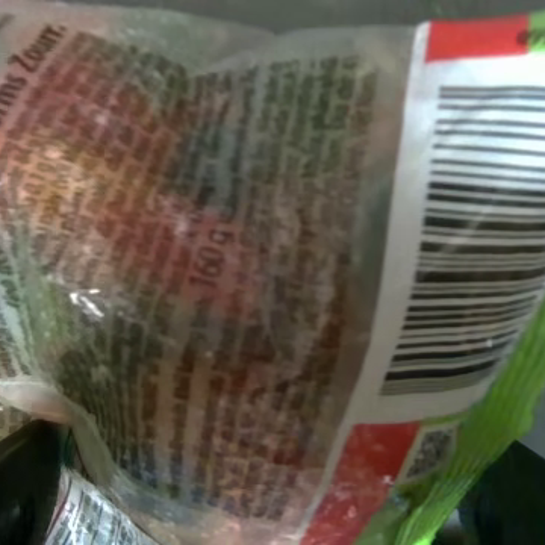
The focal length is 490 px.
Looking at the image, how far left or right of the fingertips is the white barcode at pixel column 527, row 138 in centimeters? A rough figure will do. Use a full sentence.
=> With respect to the gripper tips, the lateral displacement of the white barcode at pixel column 527, row 138 is 3 cm to the right.
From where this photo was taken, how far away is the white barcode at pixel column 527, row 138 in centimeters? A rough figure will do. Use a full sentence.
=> In this image, the depth of the white barcode at pixel column 527, row 138 is roughly 6 cm.
